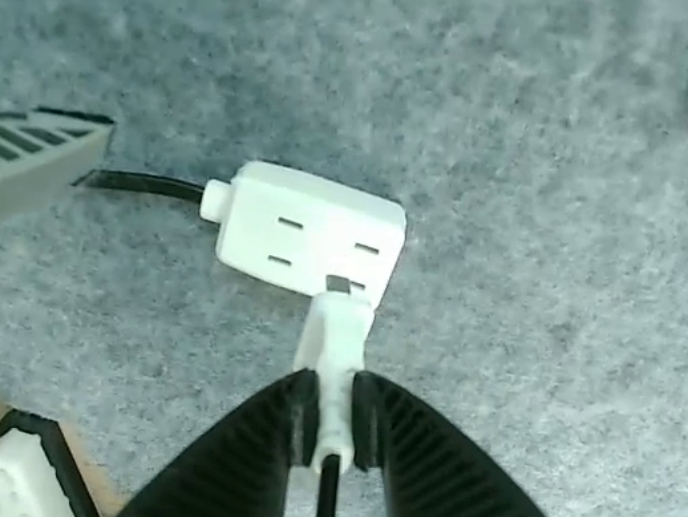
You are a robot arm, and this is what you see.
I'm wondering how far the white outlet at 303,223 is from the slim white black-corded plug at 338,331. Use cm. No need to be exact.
roughly 4 centimeters
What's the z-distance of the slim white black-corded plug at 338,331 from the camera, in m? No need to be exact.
Roughly 0.14 meters from the viewpoint.
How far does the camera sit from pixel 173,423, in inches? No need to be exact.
It's 9 inches away.
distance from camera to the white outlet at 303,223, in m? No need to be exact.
Depth: 0.16 meters.
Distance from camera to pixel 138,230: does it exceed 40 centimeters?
Nope.
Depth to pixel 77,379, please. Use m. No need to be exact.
The depth is 0.21 meters.
